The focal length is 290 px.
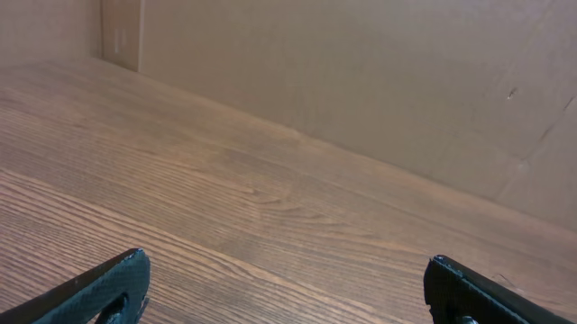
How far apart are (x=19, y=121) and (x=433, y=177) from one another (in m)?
0.709

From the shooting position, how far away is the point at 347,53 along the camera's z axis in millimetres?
543

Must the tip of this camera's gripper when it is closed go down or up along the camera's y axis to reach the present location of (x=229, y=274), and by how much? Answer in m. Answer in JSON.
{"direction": "down", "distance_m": 0.074}

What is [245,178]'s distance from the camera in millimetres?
424

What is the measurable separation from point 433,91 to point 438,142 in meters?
0.106

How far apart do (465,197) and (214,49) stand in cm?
58.8

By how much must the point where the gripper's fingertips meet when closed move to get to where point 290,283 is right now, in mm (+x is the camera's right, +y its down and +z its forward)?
(2, 87, 199)

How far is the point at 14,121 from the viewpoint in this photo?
1.249 feet

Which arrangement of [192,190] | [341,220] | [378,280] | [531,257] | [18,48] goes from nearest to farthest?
[378,280]
[192,190]
[341,220]
[531,257]
[18,48]

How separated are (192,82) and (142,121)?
0.595ft

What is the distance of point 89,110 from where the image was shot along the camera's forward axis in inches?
18.01

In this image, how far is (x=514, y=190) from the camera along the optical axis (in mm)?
602

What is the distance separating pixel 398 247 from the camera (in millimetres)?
395

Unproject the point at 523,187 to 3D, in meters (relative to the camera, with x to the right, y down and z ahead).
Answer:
(0.481, 0.050, 0.596)

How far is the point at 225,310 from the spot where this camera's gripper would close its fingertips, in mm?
189

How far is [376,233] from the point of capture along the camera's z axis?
40.5 centimetres

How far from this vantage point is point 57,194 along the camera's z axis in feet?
0.987

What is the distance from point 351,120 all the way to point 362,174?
120 mm

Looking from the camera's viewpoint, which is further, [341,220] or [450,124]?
[450,124]

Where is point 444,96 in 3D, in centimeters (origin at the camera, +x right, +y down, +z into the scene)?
(29.2, -12.5, 54.7)

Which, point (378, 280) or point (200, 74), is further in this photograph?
point (200, 74)

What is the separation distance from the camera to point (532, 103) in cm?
52.7

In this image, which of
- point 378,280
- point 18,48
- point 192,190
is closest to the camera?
point 378,280

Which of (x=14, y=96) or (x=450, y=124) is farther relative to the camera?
(x=450, y=124)

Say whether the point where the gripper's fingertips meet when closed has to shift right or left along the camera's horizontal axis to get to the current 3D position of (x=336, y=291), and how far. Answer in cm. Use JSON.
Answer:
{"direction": "right", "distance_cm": 5.0}

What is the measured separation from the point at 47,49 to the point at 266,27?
41.8cm

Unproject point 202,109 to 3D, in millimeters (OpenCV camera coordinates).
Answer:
(-172, -106, 577)
